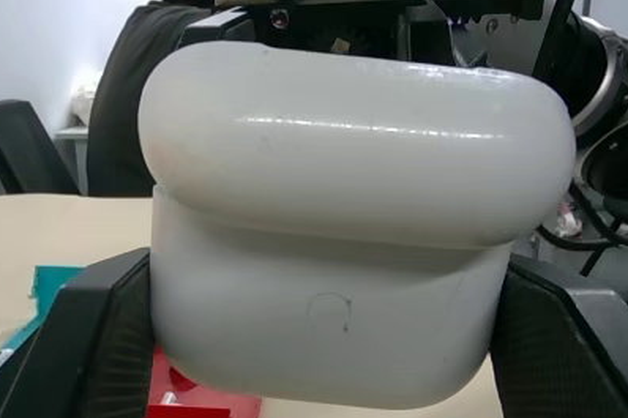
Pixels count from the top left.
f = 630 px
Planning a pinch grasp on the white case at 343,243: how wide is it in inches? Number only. 2.0
